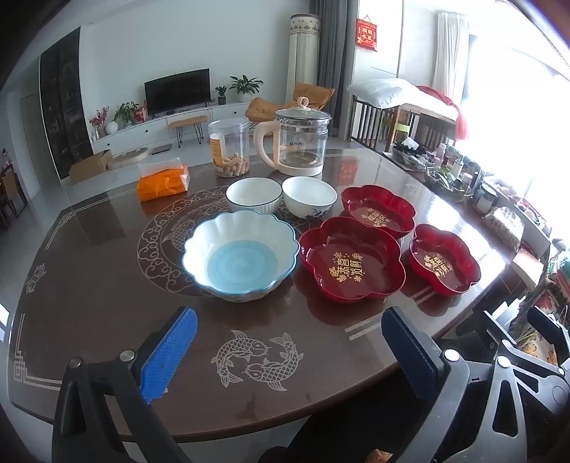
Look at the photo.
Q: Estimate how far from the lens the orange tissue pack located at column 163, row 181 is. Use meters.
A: 0.490 m
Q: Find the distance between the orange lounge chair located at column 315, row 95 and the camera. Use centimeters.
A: 195.4 cm
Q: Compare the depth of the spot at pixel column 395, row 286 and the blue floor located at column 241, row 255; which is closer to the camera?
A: The spot at pixel column 395, row 286
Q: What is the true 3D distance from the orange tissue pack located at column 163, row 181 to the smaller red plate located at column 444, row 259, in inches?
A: 27.4 in
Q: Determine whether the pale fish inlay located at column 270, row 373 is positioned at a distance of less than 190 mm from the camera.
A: No
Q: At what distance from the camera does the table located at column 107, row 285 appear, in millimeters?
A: 305 mm
